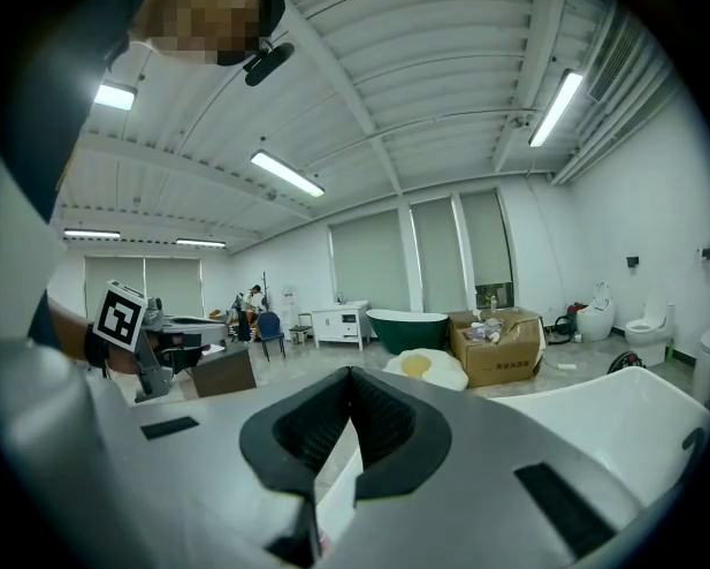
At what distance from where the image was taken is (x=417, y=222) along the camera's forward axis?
309.6 centimetres

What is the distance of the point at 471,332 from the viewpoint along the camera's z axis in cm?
169.5

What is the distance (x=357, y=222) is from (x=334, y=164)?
4.653 feet

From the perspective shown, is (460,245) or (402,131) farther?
(460,245)

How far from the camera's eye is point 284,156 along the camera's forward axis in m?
1.958

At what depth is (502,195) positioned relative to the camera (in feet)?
7.585

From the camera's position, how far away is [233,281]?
16.200 feet

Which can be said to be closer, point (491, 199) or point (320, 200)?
point (491, 199)

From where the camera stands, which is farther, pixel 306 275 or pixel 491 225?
pixel 306 275

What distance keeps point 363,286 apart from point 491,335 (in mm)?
2525

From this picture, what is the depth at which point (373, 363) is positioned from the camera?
7.978 ft

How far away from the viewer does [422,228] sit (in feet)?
10.049

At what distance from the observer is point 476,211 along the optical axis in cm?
263.5

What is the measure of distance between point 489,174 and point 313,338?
4745mm

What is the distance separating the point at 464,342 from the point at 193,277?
6499mm

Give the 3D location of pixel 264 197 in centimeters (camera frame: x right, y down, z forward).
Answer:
(-153.9, -147.6, 256.9)

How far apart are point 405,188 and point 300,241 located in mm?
2661

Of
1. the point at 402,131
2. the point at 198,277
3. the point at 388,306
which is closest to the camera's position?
the point at 402,131

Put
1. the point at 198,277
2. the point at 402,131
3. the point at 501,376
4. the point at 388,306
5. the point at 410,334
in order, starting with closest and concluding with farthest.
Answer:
the point at 501,376
the point at 402,131
the point at 410,334
the point at 388,306
the point at 198,277

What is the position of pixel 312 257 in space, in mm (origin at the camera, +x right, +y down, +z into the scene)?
(-1000, -637, 3983)

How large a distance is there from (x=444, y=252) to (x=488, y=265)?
0.820 meters

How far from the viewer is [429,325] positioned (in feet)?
7.588

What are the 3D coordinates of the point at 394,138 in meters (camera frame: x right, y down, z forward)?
(0.509, -1.885, 1.835)
